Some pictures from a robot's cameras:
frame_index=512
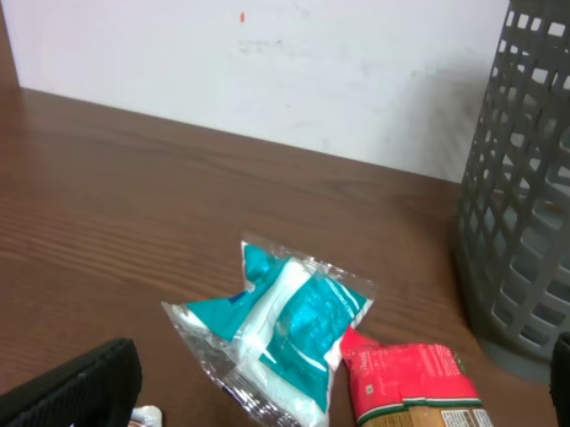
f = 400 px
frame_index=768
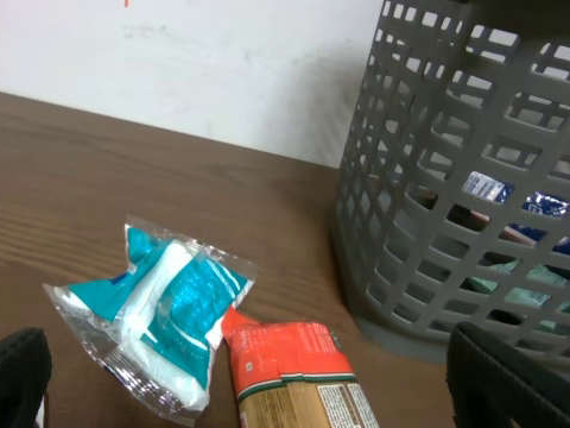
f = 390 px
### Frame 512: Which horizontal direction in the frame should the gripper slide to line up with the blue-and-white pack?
left

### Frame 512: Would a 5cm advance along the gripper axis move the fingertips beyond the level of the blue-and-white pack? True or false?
false

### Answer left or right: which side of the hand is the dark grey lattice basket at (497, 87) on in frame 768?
right

